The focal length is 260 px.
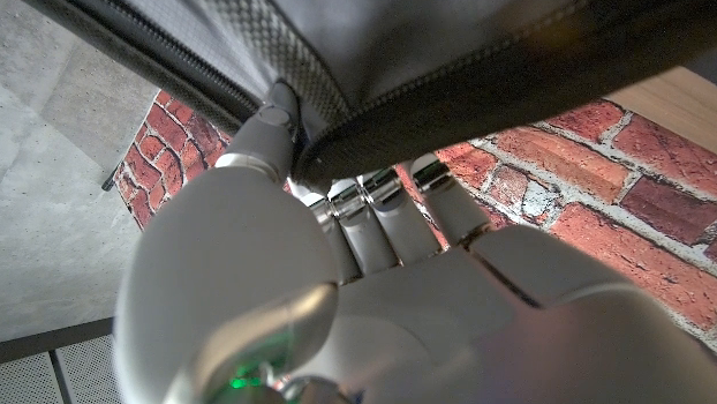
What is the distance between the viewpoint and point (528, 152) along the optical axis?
407 millimetres

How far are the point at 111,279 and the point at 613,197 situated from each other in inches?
61.80

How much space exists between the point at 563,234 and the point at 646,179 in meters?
0.118

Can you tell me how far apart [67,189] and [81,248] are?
0.254 m

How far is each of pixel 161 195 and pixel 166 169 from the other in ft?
0.234

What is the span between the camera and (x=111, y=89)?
26.98 inches

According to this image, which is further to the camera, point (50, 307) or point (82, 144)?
point (50, 307)

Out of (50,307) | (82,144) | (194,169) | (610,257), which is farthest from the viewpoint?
(50,307)

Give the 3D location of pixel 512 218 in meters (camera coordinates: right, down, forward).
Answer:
(0.234, 0.024, 0.398)

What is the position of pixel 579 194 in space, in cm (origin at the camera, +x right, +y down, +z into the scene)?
(31.5, -0.9, 37.6)

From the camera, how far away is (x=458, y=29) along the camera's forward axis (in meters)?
0.085

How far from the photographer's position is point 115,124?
73.9 centimetres

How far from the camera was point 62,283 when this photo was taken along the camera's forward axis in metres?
0.909

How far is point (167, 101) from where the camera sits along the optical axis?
75.5 cm

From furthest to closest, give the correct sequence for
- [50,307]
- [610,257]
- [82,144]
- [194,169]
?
[50,307] → [82,144] → [194,169] → [610,257]

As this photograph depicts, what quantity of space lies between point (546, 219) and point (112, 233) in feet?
4.318

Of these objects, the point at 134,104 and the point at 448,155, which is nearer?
the point at 448,155

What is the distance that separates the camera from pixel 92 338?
104.9cm

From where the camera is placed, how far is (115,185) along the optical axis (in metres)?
0.837

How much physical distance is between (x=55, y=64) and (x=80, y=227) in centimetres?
50.7

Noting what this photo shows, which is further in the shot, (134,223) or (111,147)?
(134,223)

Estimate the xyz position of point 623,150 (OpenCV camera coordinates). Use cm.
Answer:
(36.8, -6.5, 37.0)

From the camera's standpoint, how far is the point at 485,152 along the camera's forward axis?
42.8 cm
